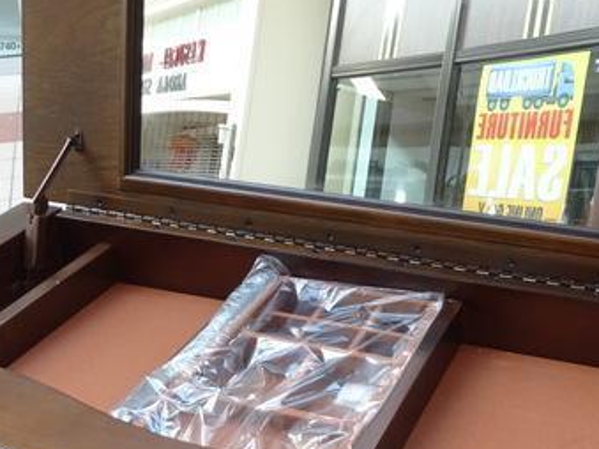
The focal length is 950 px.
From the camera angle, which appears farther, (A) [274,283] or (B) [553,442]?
(A) [274,283]

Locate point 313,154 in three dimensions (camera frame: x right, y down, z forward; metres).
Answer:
(0.02, -0.09, 1.24)

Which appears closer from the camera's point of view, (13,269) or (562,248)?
(562,248)

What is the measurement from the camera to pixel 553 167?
1.12 meters

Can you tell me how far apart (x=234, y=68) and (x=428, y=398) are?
0.52 metres

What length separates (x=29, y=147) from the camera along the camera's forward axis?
1367 millimetres

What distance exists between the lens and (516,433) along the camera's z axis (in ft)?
3.39

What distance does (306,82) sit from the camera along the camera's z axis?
1.24m

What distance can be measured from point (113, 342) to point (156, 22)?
0.43 metres

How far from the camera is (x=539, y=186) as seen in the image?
3.69ft

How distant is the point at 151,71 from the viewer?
51.4 inches

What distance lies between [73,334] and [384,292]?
0.43 metres

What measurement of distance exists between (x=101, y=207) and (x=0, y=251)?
0.48ft

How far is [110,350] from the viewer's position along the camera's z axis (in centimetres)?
125

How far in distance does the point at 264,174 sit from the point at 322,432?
39 centimetres

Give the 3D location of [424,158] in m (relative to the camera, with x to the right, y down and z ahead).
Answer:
(0.16, -0.08, 1.18)

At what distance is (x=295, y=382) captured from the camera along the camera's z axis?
1105mm

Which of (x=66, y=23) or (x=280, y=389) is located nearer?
(x=280, y=389)

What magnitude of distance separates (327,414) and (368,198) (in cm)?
29

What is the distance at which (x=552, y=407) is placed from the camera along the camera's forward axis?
3.51 ft

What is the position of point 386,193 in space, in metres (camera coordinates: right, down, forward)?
(0.11, -0.04, 1.19)
